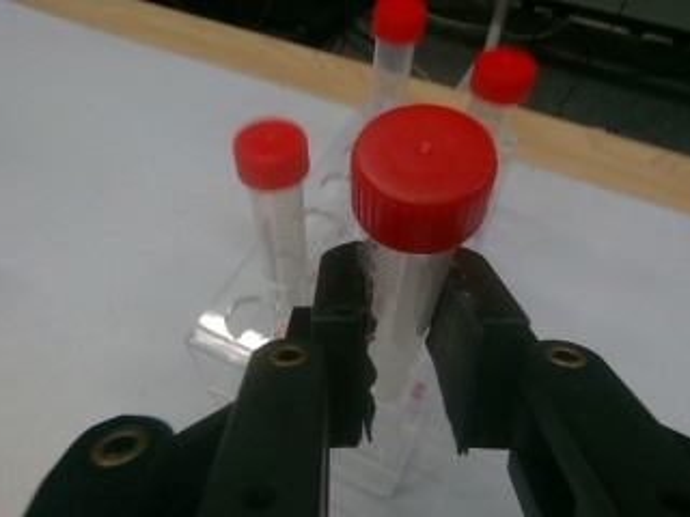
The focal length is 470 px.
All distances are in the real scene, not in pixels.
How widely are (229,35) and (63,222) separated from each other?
27.8 centimetres

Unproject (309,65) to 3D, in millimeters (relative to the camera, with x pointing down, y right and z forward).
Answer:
(-178, -33, 431)

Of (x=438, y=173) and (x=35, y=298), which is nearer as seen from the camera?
(x=438, y=173)

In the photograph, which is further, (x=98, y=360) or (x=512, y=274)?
(x=512, y=274)

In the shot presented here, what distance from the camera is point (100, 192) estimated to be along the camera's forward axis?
293 mm

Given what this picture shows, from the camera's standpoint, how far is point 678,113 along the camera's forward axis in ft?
4.698

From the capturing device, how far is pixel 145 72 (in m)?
0.380

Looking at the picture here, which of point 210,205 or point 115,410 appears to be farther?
point 210,205

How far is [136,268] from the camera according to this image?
258 millimetres

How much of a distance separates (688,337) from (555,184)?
0.399 ft

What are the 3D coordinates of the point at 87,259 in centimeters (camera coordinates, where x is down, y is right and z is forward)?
(0.1, -14.3, 26.1)

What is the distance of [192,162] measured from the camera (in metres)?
0.314

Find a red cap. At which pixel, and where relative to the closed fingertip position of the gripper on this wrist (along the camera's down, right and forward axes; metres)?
(423,179), offset (-0.015, -0.002, -0.061)

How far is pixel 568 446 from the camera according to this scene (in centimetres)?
5.4

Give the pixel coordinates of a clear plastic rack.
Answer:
(242, 341)

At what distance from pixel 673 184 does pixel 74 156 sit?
42.7cm

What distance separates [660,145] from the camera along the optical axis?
133.0cm

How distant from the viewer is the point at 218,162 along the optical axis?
31.4 cm

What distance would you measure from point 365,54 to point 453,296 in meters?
1.674
